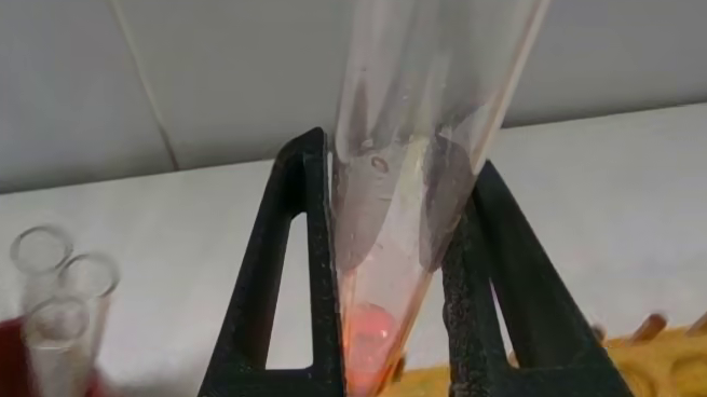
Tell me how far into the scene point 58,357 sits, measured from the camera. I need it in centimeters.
approx. 23.2 cm

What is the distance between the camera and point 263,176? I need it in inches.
approx. 17.9 in

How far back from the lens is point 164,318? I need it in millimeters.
approx. 400 mm

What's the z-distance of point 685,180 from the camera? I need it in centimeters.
approx. 44.7 cm

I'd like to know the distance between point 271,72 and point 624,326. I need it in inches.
approx. 9.7 in

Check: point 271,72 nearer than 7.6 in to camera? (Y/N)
N

